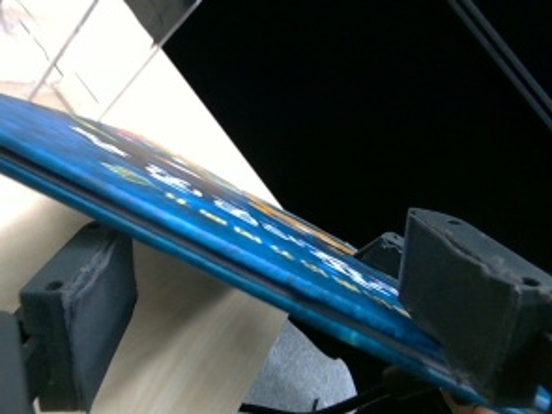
In the real scene, the surface at x=534, y=212 and the surface at x=478, y=8 are separated by 50.2 cm, point to point.
Looking through the camera, the surface at x=350, y=175 is about 109.7 cm away.
Along the camera's viewing axis, the surface at x=478, y=8 is 97.9 cm out.
The segment joining the surface at x=289, y=287 and the surface at x=350, y=175 has a length of 101.9 cm.
The estimated depth of the surface at x=534, y=212 from the camera is 104.7 cm.
The surface at x=547, y=107 appears at a camera distance of 98.6 cm.
For the surface at x=536, y=188 versus the surface at x=289, y=287, closer to the camera is the surface at x=289, y=287.
The surface at x=367, y=122 sits 104.8 cm from the camera.
